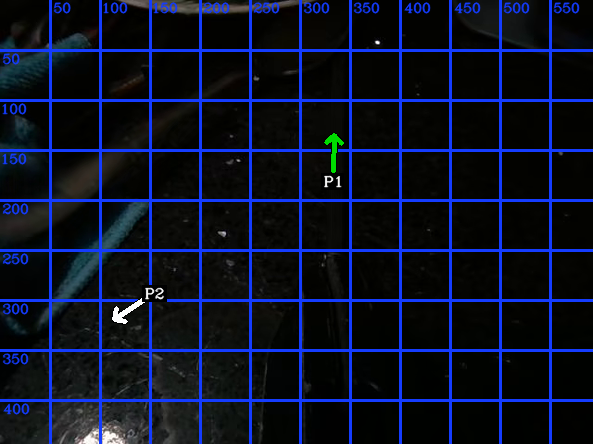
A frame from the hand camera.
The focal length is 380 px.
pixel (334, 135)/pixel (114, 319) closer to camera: Pixel (114, 319).
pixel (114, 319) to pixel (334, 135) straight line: 10.4 cm.
